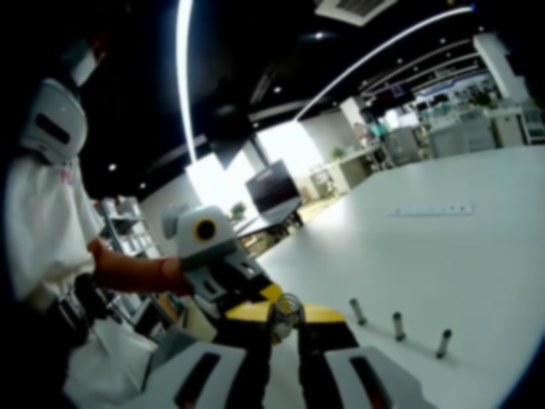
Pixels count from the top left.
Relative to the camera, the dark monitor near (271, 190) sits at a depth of 105 cm.
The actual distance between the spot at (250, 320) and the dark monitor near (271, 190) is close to 99 cm.
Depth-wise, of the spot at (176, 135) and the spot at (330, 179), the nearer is the spot at (176, 135).
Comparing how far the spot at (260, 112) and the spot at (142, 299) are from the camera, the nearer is the spot at (142, 299).
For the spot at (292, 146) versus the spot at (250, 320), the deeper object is the spot at (292, 146).
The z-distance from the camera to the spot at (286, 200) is 102 cm.
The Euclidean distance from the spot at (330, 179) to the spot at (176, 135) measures 366 cm.
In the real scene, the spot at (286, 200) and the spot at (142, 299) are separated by 182 cm, point to point.
